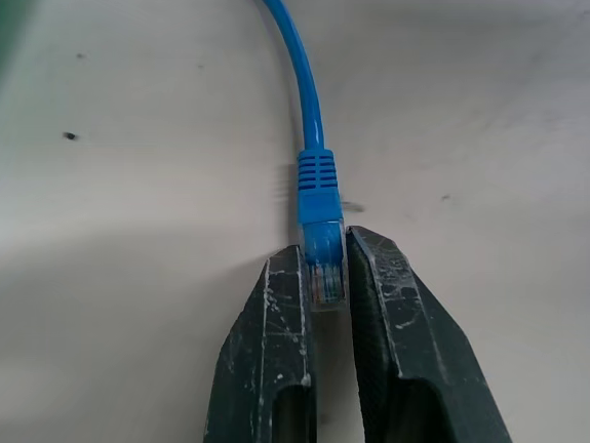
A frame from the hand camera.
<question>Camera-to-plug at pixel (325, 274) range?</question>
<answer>From where the picture was taken, the plug at pixel (325, 274) is about 0.092 meters away.</answer>
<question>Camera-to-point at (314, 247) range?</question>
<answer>From where the picture was taken, the point at (314, 247) is about 0.094 meters away.</answer>
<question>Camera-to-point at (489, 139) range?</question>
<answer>From where the picture was taken, the point at (489, 139) is about 0.120 meters away.</answer>
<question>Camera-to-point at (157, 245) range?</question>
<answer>From where the picture was taken, the point at (157, 245) is about 0.104 meters away.</answer>
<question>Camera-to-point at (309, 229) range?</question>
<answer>From where the picture was taken, the point at (309, 229) is about 0.097 meters away.</answer>
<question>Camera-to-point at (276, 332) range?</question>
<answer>From where the picture was taken, the point at (276, 332) is about 0.065 meters away.</answer>
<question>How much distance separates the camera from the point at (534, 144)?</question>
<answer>The point at (534, 144) sits 0.121 meters from the camera.</answer>
